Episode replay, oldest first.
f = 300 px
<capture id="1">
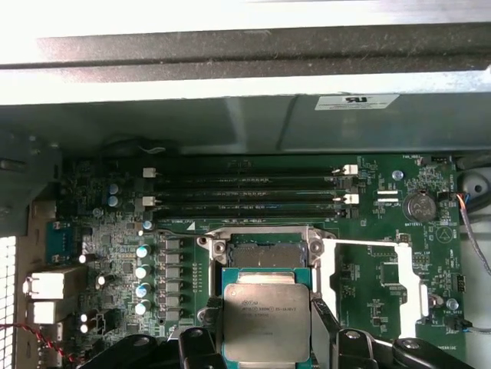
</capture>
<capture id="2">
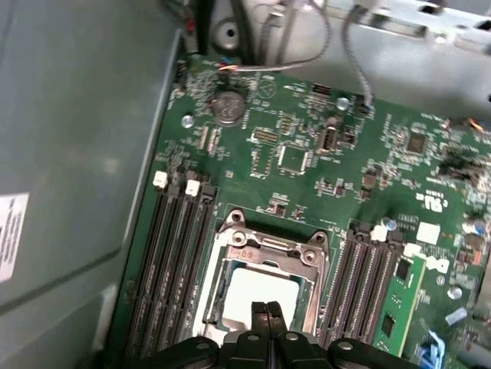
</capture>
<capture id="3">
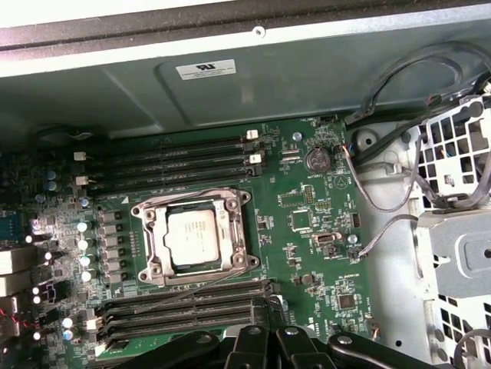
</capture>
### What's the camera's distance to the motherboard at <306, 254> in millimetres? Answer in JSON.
{"estimate_mm": 262}

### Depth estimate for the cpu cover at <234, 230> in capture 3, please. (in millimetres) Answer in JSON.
{"estimate_mm": 256}

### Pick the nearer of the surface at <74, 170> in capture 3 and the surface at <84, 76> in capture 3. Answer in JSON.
{"estimate": "surface at <84, 76> in capture 3"}

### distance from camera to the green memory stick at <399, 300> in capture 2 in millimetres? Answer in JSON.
{"estimate_mm": 175}

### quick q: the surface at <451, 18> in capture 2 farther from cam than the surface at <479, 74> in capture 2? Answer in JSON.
{"estimate": false}

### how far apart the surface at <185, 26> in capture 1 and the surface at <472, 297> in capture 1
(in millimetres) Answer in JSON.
{"estimate_mm": 277}

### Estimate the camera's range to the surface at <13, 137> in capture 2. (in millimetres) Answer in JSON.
{"estimate_mm": 89}

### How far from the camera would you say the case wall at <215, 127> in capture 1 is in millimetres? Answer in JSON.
{"estimate_mm": 165}

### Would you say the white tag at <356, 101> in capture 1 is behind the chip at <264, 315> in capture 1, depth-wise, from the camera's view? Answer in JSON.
{"estimate": false}

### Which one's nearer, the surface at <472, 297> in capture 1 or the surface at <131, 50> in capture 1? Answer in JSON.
{"estimate": "surface at <131, 50> in capture 1"}

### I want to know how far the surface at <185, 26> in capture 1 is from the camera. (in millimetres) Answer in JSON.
{"estimate_mm": 83}

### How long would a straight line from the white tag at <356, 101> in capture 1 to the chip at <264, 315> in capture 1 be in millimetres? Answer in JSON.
{"estimate_mm": 106}

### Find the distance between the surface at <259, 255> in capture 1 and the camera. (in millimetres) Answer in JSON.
{"estimate_mm": 223}

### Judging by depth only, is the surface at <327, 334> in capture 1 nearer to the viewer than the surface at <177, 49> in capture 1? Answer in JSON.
{"estimate": false}

